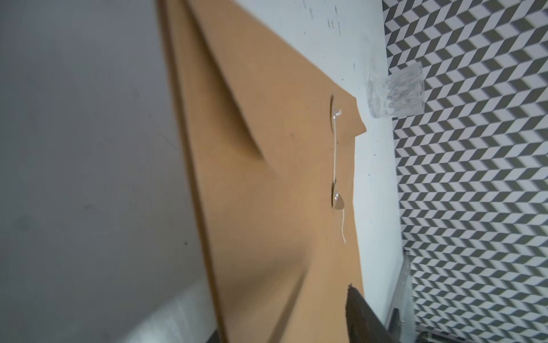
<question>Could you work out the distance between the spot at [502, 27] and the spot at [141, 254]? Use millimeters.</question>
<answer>Around 628mm.</answer>
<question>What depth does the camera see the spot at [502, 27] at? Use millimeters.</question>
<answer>I'd estimate 363mm.</answer>
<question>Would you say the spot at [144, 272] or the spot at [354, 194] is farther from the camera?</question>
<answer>It would be the spot at [354, 194].</answer>
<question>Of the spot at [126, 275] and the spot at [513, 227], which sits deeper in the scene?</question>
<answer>Probably the spot at [513, 227].</answer>
